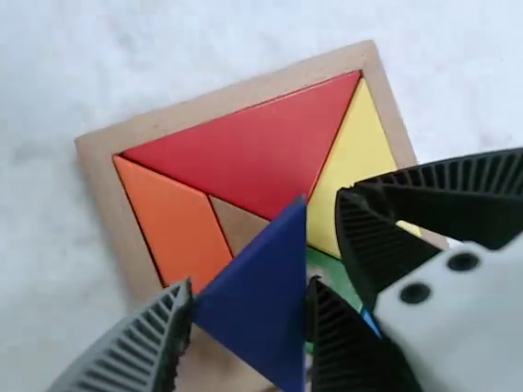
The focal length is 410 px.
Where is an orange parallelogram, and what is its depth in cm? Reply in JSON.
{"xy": [172, 222], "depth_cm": 15.0}
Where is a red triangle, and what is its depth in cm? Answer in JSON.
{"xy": [257, 156], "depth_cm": 15.6}
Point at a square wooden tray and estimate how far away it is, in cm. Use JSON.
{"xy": [211, 106], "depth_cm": 15.5}
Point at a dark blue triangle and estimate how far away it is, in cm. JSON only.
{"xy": [257, 304], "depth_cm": 11.9}
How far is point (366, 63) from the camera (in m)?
0.165
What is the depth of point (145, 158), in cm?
14.9
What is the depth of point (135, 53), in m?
0.157
